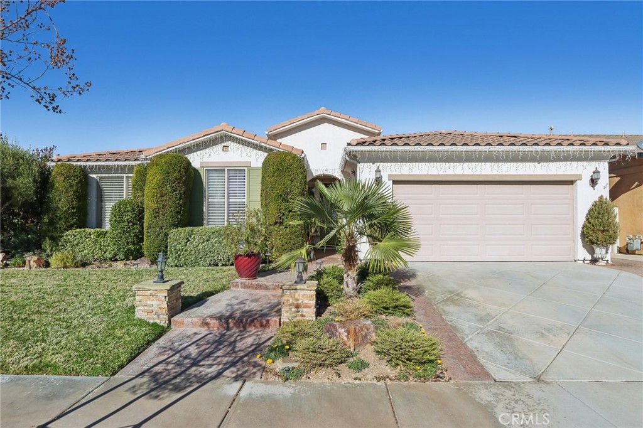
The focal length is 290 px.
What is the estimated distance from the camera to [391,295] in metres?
4.84

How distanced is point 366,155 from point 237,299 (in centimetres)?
573

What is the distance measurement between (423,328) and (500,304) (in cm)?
207

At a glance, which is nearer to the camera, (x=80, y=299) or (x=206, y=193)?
(x=80, y=299)

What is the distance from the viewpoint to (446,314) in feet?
16.5

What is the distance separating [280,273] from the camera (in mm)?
7617

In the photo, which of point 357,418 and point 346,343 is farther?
point 346,343

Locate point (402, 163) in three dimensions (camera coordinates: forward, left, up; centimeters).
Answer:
(914, -260, 162)

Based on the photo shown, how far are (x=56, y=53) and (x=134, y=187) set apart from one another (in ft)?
23.3

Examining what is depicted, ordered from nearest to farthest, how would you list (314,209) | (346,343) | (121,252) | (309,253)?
(346,343), (314,209), (309,253), (121,252)

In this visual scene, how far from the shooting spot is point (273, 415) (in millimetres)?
2707

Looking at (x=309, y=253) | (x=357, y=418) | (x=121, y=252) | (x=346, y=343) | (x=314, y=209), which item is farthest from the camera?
(x=121, y=252)

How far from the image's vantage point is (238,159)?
10117mm

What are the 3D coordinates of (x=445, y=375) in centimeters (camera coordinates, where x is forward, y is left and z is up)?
(334, -145, -189)

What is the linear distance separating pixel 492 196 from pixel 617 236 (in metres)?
3.59

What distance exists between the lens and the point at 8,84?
11.1 feet

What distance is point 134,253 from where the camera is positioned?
31.0 ft

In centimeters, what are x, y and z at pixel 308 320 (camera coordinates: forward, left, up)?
(450, 20, -167)

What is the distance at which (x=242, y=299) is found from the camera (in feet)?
19.1

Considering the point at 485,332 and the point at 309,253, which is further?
the point at 309,253

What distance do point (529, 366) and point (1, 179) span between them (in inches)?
552

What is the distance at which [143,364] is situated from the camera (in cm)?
368

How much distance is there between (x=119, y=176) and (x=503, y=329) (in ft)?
40.9
